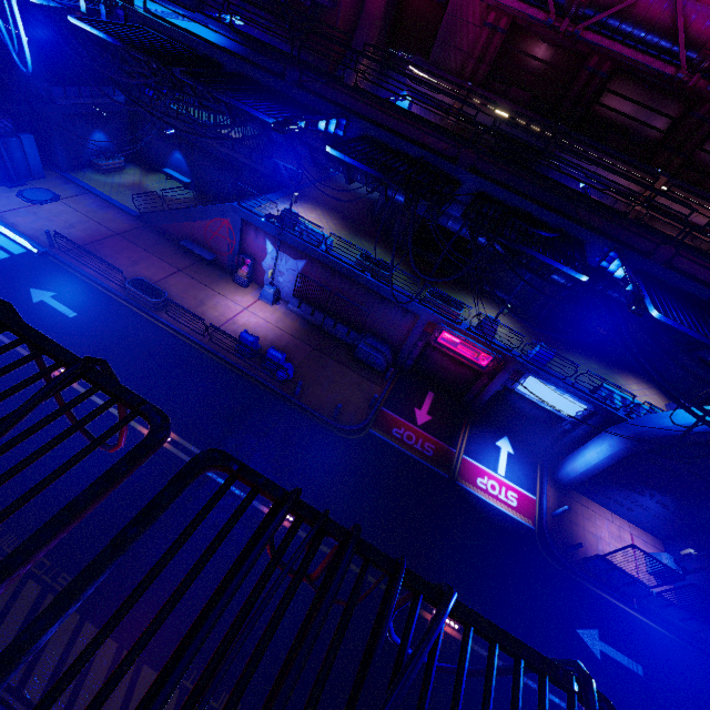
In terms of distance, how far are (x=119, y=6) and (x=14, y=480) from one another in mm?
15519

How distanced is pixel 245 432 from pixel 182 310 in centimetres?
756

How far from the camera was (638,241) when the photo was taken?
1016cm

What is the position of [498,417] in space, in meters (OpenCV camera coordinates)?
(9.02, 3.94, 22.30)

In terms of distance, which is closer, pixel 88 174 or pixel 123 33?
pixel 123 33

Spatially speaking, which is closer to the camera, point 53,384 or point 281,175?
point 53,384

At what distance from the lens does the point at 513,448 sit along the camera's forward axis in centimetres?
2091

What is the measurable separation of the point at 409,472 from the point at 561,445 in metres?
9.62

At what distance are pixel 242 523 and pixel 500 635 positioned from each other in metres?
13.7

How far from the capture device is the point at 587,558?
16.8 meters

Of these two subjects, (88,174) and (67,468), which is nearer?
(67,468)

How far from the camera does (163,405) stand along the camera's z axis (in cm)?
1614

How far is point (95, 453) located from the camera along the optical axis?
13.9m

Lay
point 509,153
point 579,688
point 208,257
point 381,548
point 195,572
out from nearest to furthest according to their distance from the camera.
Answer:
1. point 195,572
2. point 579,688
3. point 381,548
4. point 509,153
5. point 208,257

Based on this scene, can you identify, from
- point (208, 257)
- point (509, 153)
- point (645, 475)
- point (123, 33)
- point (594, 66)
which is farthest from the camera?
point (208, 257)

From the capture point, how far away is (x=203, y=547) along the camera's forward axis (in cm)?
1289

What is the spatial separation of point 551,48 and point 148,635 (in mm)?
23614

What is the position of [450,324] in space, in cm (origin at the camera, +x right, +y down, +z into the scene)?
(517, -164, 1914)

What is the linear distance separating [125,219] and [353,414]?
20.7 metres

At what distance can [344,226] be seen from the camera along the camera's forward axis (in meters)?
23.9

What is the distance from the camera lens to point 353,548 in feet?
6.97

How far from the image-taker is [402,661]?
189cm

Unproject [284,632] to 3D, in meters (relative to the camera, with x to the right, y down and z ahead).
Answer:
(-2.37, 9.34, 11.94)
